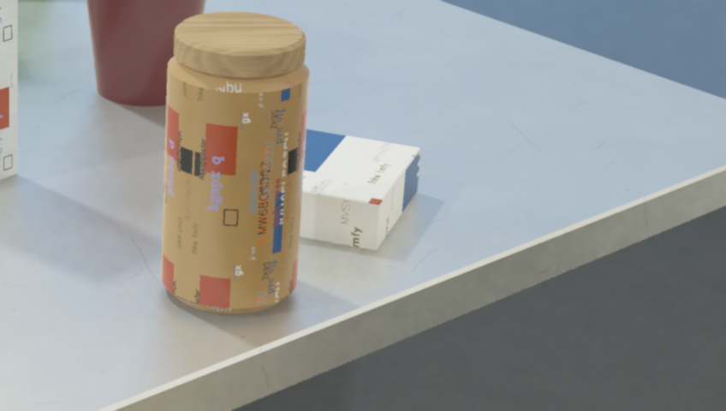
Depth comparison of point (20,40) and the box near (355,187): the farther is point (20,40).
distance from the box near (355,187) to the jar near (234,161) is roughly 14.4cm
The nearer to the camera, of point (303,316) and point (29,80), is point (303,316).
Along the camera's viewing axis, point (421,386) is 291.1cm out.
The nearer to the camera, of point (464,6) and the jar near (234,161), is the jar near (234,161).
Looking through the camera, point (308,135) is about 117.6cm away.
